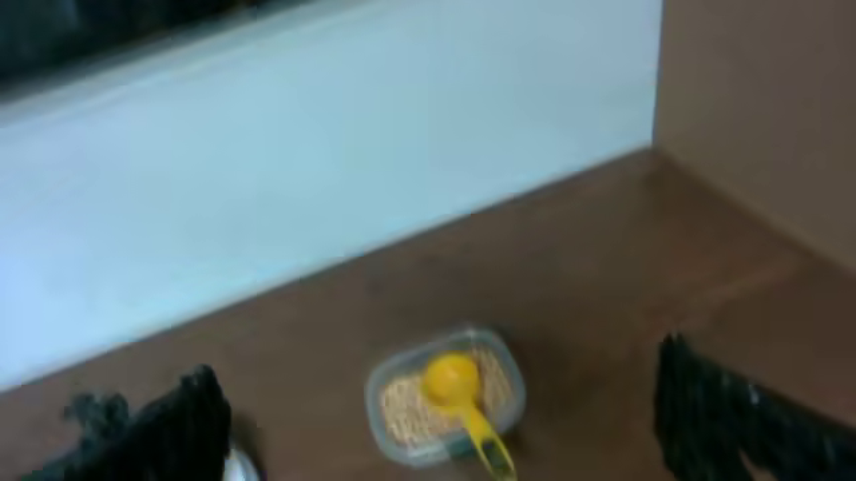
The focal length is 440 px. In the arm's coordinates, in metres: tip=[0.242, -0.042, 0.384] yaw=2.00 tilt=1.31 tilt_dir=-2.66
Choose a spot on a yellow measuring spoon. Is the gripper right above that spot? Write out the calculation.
Yellow measuring spoon: pixel (450, 376)
Where the gripper would land: below the picture
Gap right in the picture ≈ -0.039 m
Gap up in the picture ≈ 0.213 m
Picture right, in the arm's axes = (cos(yaw), sin(yaw)) = (cos(2.00), sin(2.00)) = (-0.416, 0.909)
Picture up, in the arm's axes = (-sin(yaw), cos(yaw)) = (-0.909, -0.416)
Move = gap right * picture right + gap up * picture up = -0.039 * (-0.416, 0.909) + 0.213 * (-0.909, -0.416) = (-0.177, -0.124) m
Goal = tip + move = (0.242, -0.042) + (-0.177, -0.124) = (0.065, -0.166) m
Distance to move = sqrt((-0.177)^2 + (-0.124)^2) = 0.216 m
Lined up (within 0.02 m)? 0.216 >= 0.02, so no
